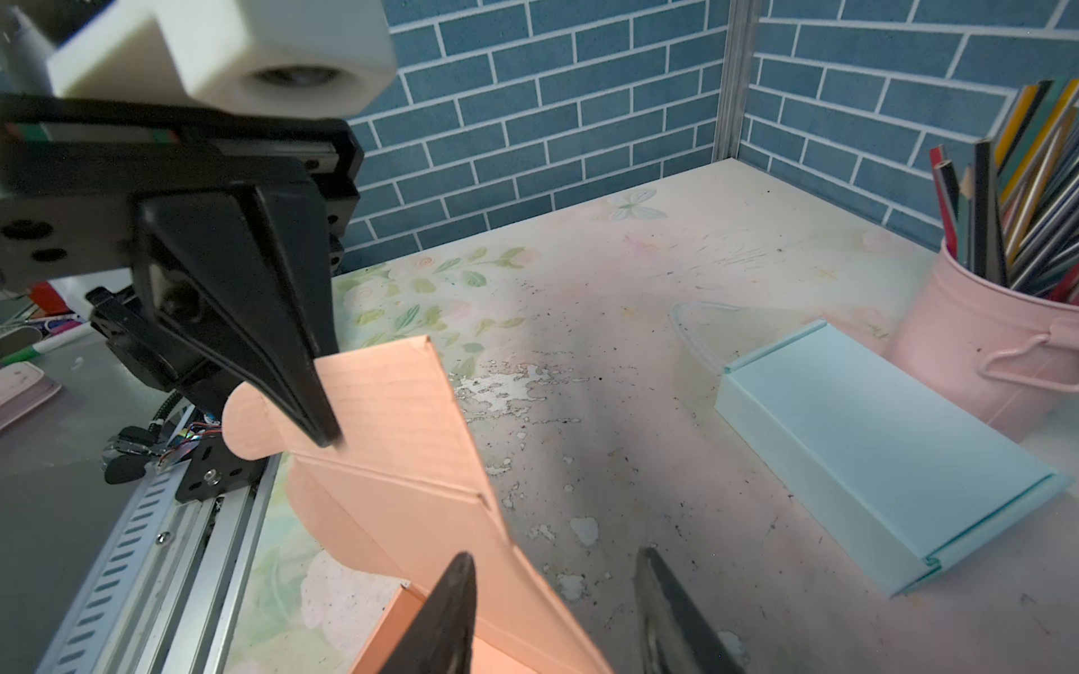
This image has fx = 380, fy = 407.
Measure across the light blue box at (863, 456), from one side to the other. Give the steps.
True span ≈ 11.4 cm
Opposite edges: (807, 508), (934, 392)
Span in pixels = √((934 - 807)² + (508 - 392)²) = 172 px
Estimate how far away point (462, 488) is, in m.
0.102
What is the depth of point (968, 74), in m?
0.383
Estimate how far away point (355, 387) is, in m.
0.115
